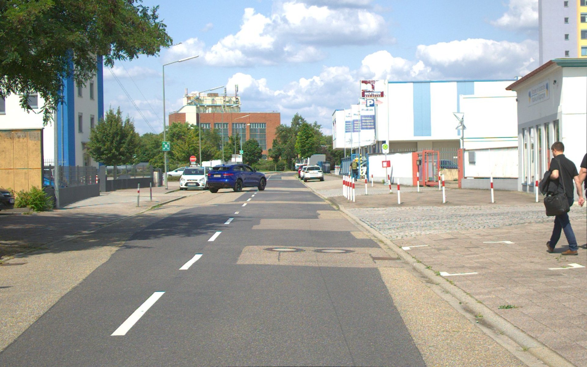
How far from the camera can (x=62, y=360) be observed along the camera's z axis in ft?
26.9

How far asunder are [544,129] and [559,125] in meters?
3.85

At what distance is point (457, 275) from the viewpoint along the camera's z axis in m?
15.2

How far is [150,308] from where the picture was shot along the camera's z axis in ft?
37.0

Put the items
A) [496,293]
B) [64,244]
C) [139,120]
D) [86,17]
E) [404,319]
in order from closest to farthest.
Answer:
[404,319], [496,293], [86,17], [64,244], [139,120]

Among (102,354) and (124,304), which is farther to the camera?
(124,304)

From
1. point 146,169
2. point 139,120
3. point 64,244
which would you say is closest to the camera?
point 64,244

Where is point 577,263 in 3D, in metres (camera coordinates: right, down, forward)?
(4.33, 1.26, 15.88)

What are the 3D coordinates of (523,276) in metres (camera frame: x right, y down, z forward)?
(3.22, 1.33, 14.52)

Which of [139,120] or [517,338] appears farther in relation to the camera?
[139,120]

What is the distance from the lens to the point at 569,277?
46.2ft

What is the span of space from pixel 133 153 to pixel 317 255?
5910 centimetres

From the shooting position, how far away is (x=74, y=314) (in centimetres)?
1101

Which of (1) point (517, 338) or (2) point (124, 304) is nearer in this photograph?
(1) point (517, 338)

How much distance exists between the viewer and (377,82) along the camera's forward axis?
233ft

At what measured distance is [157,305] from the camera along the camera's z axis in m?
11.7

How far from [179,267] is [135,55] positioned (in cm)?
908

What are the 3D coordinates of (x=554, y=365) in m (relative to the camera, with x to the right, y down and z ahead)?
(2.08, 1.46, 8.30)

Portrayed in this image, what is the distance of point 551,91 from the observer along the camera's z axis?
38.2 meters

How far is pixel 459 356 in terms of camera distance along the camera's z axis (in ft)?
28.3

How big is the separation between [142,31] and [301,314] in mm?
12527

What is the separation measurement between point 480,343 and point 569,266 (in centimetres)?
672

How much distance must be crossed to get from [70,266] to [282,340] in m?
9.10
